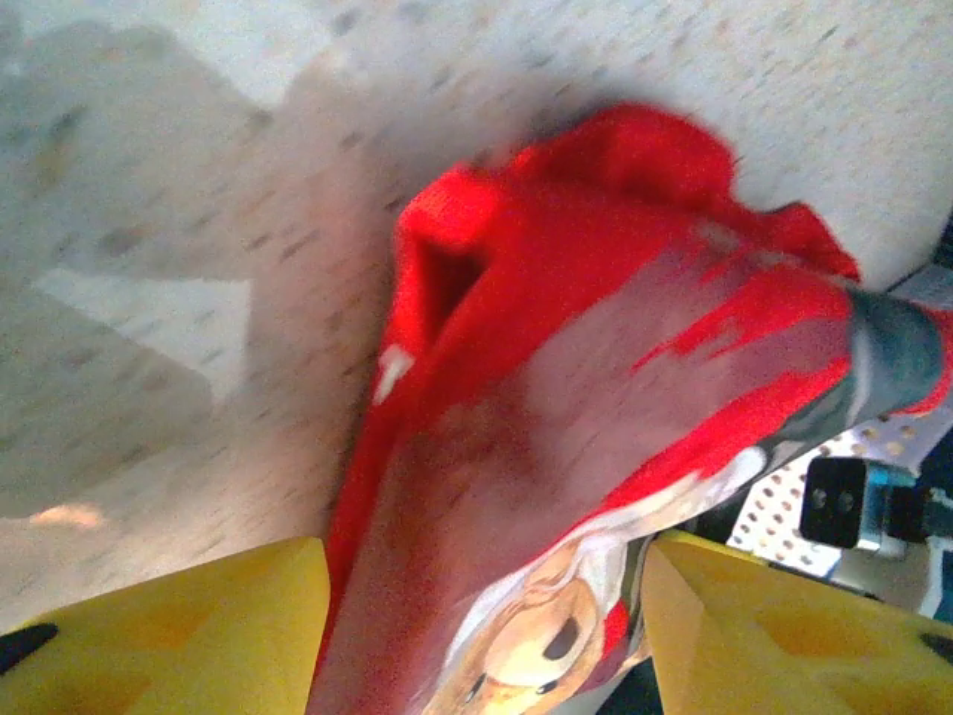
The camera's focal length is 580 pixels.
- Self-check: in my camera frame, up or down to aim at the folded red cloth at (594, 343)?
= up
- How far is the folded red cloth at (594, 343) displaced sideways from the gripper fingers in cm?
= right: 1.8
- Given the gripper's current pointing direction, how far ahead of the fingertips is the folded red cloth at (594, 343) in cm? Number only.
= 2.2
